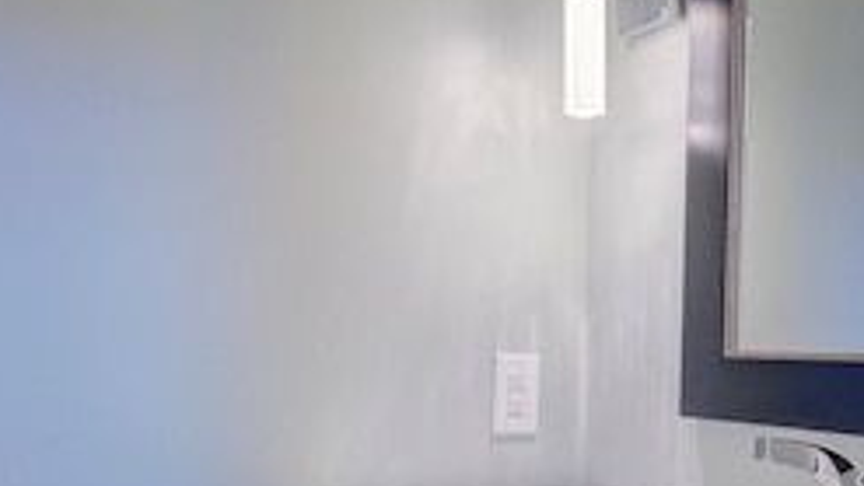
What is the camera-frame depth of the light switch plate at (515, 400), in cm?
166.8
